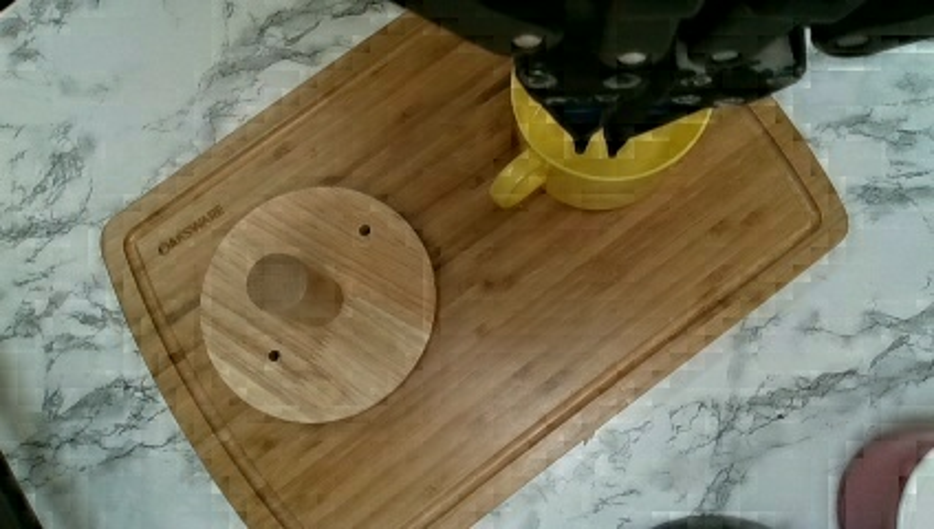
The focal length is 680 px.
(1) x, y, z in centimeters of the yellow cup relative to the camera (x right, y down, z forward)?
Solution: (6.7, -4.0, 37.1)
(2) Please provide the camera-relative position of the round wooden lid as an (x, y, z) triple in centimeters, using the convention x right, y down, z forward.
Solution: (-8.6, 2.5, 37.1)
